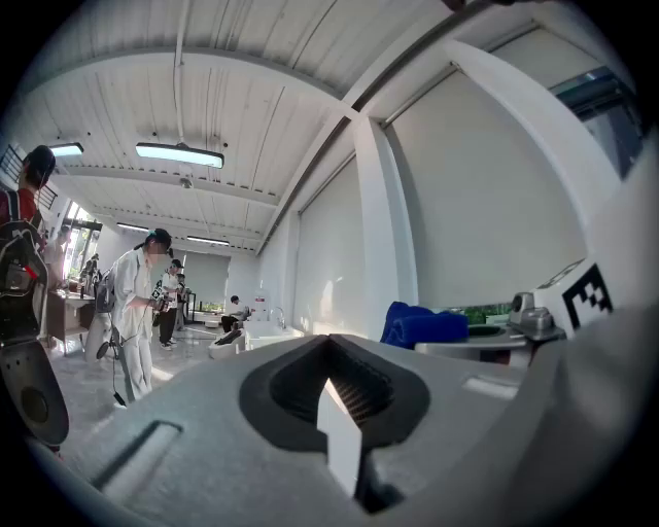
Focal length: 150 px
Prompt: Tell me the distance from the viewpoint to the spot at (239, 271). (Unit: feet)
Response: Roughly 13.4 ft.

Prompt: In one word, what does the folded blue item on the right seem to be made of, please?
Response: Fabric

Prompt: Pick the nearer of the spot at (408, 358) and the spot at (202, 346).
Response: The spot at (408, 358).

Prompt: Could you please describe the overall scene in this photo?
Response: This is a wide fisheye view of a bright indoor room with a white ribbed ceiling and ceiling lights. Several people are standing or sitting on the left, while large pale panels and white columns line the right side. A grey gripper with a dark central piece fills the foreground, and a folded blue item lies beyond it.

Prompt: Would the blue cloth at (424, 325) be farther from the viewpoint than the spot at (290, 235)?
Response: No.

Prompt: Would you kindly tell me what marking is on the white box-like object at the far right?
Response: A black-and-white square marker pattern

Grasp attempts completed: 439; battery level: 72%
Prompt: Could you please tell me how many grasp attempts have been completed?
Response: 439 grasp attempts

